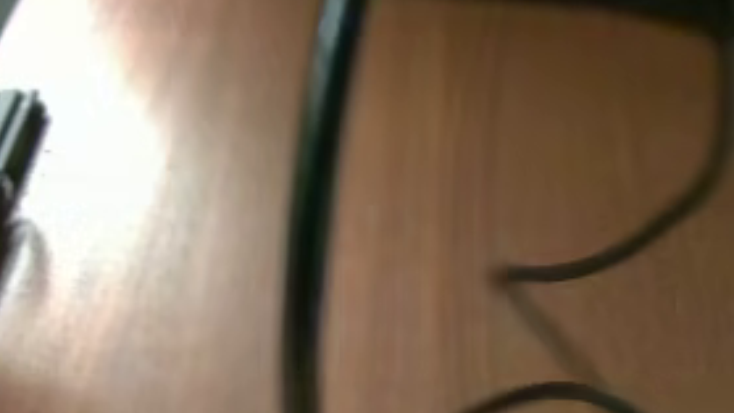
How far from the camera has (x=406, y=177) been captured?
0.68 m

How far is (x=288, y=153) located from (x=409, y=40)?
6.61 inches

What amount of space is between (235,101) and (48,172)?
0.492 ft

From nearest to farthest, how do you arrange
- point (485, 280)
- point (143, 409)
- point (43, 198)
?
point (143, 409), point (485, 280), point (43, 198)

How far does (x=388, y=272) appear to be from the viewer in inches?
24.69

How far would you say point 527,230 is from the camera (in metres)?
0.65

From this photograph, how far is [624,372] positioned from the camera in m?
0.57

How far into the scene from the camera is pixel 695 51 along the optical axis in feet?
2.53

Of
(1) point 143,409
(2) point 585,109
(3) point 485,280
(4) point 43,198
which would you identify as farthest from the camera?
(2) point 585,109

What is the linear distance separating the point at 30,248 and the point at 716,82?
0.58 meters

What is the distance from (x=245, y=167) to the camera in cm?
68.6

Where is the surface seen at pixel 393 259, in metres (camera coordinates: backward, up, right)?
(-0.633, -0.038, 0.021)

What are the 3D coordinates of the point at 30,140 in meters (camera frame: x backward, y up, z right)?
(-0.696, 0.051, -0.253)

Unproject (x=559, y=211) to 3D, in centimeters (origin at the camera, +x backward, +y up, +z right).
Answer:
(-65.9, -0.4, 15.2)

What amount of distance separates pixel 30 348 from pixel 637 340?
40.6cm

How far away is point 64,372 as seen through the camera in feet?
1.92

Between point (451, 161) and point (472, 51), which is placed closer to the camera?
point (451, 161)

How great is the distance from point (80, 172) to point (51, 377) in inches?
6.64

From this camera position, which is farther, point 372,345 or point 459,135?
point 459,135

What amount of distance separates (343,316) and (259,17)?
12.64 inches

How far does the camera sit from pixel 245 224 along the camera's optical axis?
65.3cm

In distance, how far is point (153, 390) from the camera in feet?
1.89
